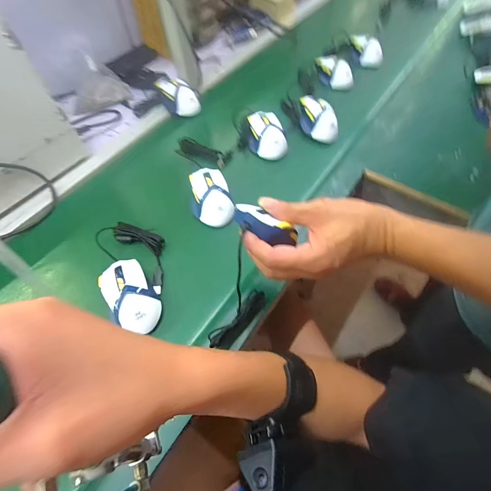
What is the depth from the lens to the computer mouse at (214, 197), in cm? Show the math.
Opposite edges: (206, 167), (216, 228)
Real size across the line of sight ≈ 11.3 cm
Size in the image = √((216 − 206)² + (228 − 167)²) = 62 px
Focal length ≈ 280 px
Distance = focal length × real size / size in the image = 280 × 11.3 / 62 = 51.0 cm
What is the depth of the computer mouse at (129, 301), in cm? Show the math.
Opposite edges: (131, 258), (132, 332)
Real size across the line of sight ≈ 10.8 cm
Size in the image = √((132 − 131)² + (332 − 258)²) = 74 px
Distance = focal length × real size / size in the image = 280 × 10.8 / 74 = 40.9 cm
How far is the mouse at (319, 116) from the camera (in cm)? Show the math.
Opposite edges: (319, 98), (319, 143)
Real size across the line of sight ≈ 9.9 cm
Size in the image = 143 − 98 = 45 px
Distance = focal length × real size / size in the image = 280 × 9.9 / 45 = 61.6 cm
